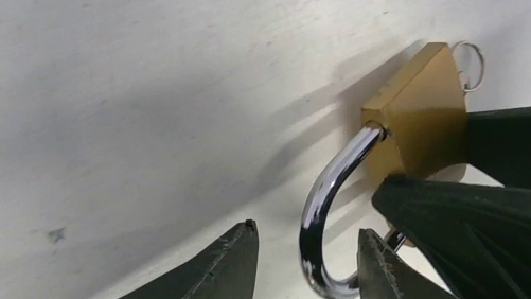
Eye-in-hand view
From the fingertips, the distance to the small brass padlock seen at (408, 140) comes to 2 inches.
